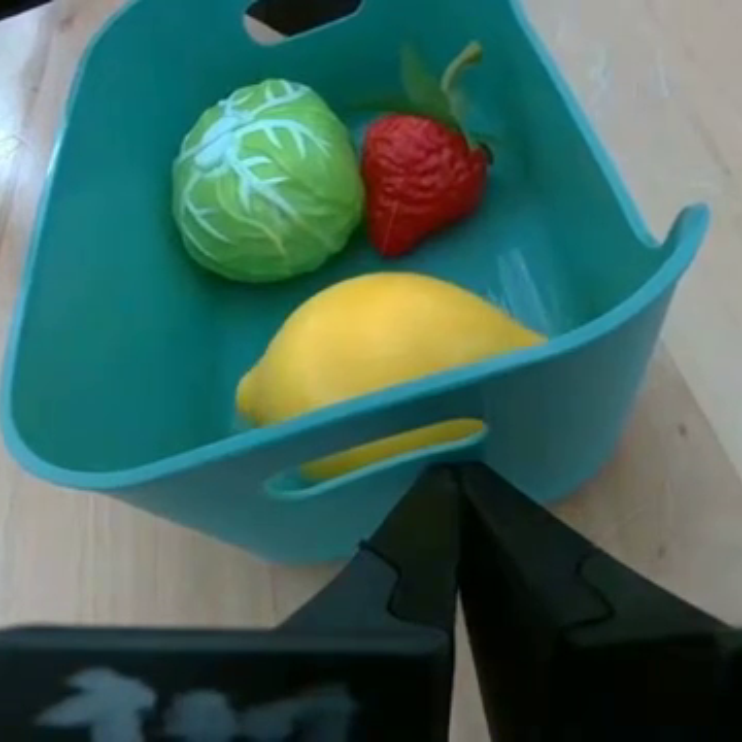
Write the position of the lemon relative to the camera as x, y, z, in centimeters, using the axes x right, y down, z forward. (-0.3, -0.3, 11.7)
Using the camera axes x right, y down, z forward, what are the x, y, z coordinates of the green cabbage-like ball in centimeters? (-2.7, -4.4, 15.3)
